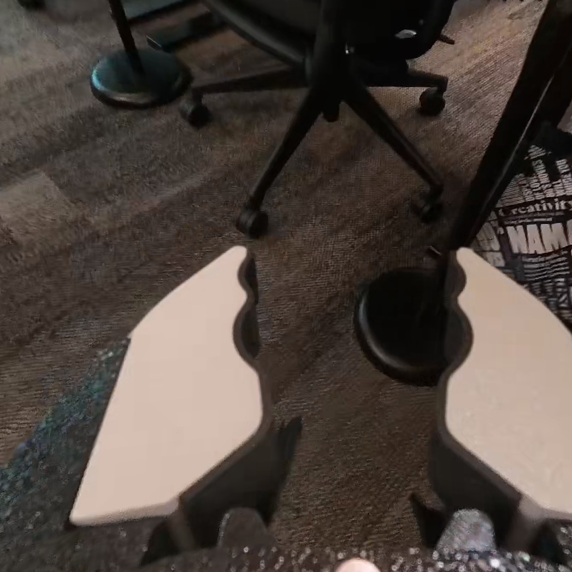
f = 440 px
**Question:** From the camera, how far is the black stand seen at (401,325)? [cm] Digits only.
**Answer:** 74.9

**Question:** Tell me the distance from the viewpoint to the printed bag seen at (538,229). [cm] Digits only.
**Answer:** 51.9

**Question:** Between the spot at (35,80) and the black stand seen at (401,325), what's the distance? [cm] Digits only.
**Answer:** 111.2

